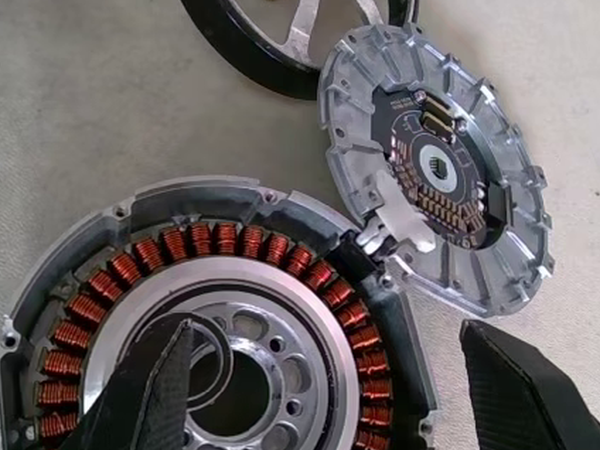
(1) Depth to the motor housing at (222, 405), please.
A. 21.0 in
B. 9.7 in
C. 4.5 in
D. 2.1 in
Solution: C
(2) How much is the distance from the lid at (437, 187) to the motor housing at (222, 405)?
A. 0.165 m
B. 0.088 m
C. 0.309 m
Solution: B
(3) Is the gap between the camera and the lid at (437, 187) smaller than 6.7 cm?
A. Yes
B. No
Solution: B
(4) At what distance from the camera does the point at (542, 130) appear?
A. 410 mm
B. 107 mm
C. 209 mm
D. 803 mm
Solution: C
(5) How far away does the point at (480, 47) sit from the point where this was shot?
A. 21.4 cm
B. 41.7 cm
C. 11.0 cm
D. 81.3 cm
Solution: A
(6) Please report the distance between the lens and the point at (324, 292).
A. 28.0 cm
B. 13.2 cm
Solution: B
